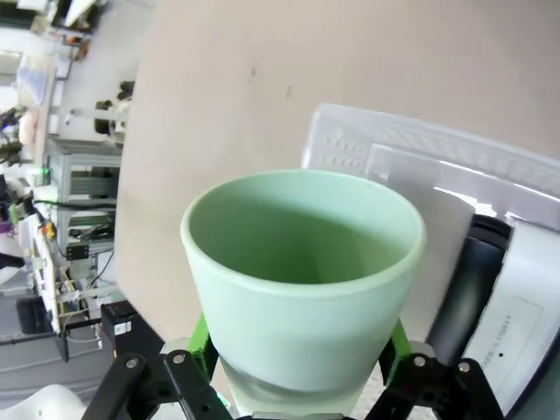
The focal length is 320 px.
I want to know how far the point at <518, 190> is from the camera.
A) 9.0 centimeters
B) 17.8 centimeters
B)
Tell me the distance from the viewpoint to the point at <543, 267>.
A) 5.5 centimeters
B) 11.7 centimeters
B)
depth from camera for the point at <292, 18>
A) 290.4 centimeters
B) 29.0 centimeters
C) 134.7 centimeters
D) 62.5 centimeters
B)
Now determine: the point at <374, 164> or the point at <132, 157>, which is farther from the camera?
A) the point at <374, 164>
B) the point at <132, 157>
B)
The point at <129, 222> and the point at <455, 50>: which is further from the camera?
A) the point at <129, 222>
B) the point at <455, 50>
A)
